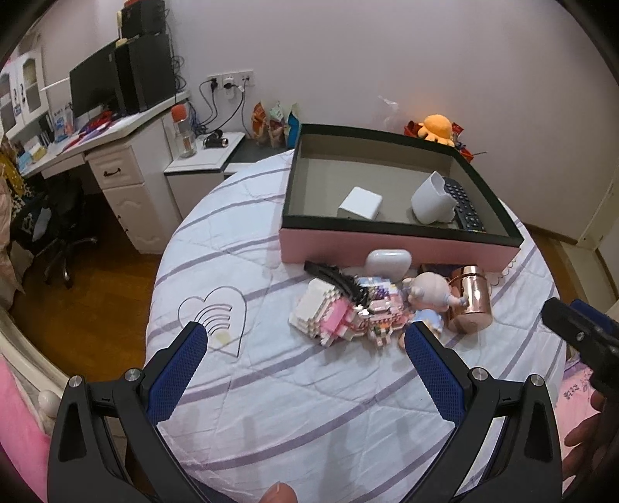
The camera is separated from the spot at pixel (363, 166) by 0.360m.
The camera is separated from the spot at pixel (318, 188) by 0.313m.
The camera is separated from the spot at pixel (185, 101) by 0.950m.
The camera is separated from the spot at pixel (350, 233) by 0.202m.
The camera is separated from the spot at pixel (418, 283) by 0.193m.
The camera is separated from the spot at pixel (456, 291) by 0.184m.
